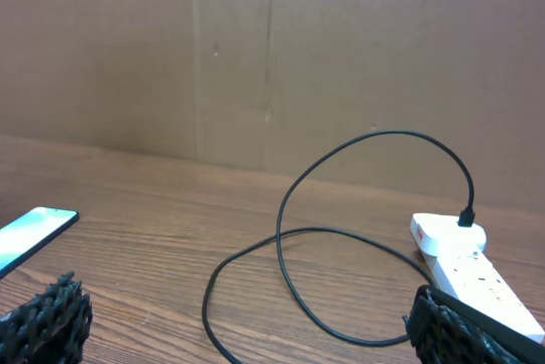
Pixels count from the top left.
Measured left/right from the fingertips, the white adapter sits twenty-two centimetres right.
